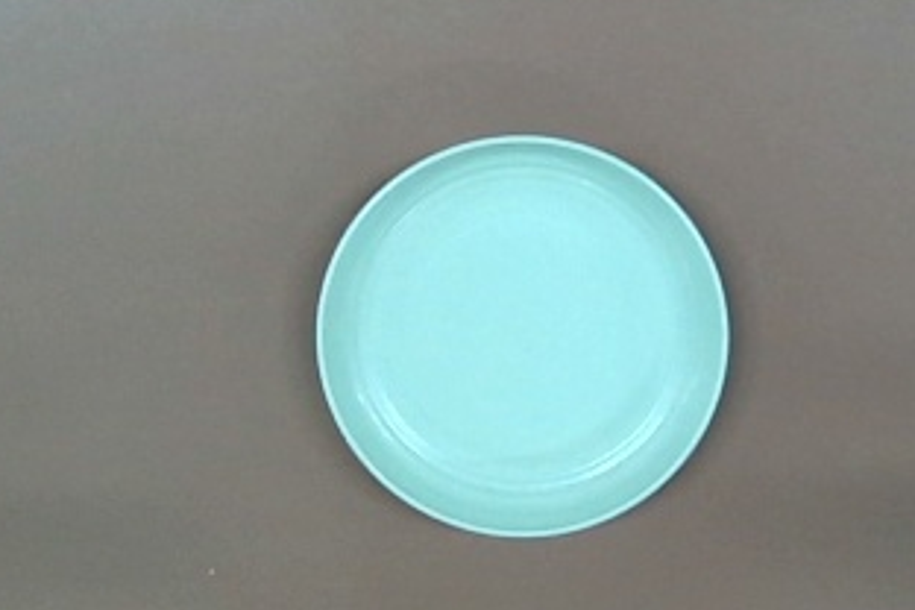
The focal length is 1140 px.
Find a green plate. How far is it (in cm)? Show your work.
Location: (520, 326)
Endpoints: (318, 337), (728, 337)
Size in the image = 728 − 318 = 410 px
Physical size ≈ 19.9 cm
Depth = focal length × physical size / size in the image = 1140 × 19.9 / 410 = 55.3 cm
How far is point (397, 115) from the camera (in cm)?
55.4
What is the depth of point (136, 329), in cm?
57.0
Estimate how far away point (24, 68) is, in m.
0.548
